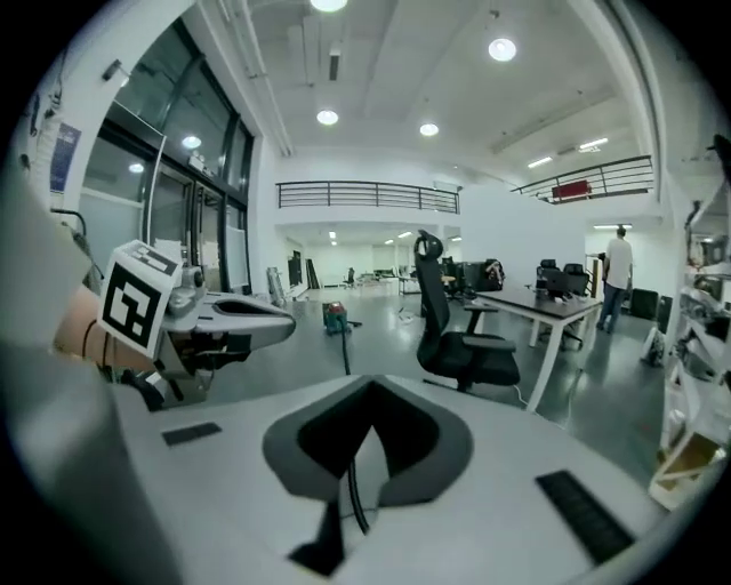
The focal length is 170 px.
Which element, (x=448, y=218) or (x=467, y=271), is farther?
(x=448, y=218)

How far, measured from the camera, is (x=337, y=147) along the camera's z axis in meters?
4.811

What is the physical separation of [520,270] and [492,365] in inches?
169.23

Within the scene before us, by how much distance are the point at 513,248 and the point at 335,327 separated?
472.9 centimetres

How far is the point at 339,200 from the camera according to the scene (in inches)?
200.51

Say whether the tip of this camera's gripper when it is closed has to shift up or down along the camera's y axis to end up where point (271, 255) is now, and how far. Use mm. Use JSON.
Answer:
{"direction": "up", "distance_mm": 1057}

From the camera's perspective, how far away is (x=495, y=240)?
4.287 meters

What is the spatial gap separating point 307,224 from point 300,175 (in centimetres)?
166.8

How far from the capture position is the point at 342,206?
500.3 cm

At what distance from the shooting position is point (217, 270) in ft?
8.215

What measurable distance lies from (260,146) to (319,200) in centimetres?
228.1

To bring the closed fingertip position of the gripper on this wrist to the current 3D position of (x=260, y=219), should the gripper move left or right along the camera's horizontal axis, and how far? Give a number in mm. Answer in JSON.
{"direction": "left", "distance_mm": 2770}

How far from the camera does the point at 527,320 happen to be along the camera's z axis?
8.776 feet

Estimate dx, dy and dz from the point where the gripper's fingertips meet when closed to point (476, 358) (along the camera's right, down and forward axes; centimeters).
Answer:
(49.9, 26.6, 60.3)

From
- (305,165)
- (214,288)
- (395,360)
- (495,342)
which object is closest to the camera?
(495,342)

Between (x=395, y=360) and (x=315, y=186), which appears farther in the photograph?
(x=315, y=186)

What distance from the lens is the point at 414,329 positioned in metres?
2.710

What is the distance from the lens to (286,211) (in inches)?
184.25

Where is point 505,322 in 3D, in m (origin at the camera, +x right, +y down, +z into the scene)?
(2.467, 0.599, 2.709)

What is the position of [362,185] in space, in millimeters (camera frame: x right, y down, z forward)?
(-307, -3444, 5167)

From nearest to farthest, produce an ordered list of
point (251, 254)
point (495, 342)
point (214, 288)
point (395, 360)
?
point (495, 342), point (395, 360), point (214, 288), point (251, 254)

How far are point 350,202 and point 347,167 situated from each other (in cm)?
127.0

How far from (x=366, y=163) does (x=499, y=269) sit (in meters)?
5.240

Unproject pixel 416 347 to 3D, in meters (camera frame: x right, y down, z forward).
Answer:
(0.559, 0.726, 2.084)

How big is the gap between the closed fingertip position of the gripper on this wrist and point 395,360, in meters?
1.881

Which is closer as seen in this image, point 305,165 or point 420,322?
point 420,322

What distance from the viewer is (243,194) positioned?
3.225m
